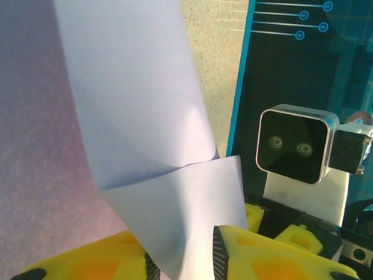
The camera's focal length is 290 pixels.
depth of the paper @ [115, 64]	2.9 in
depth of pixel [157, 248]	3.3 in
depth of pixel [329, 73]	21.9 in
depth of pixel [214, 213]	4.2 in
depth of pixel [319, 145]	6.6 in
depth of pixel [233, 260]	2.7 in
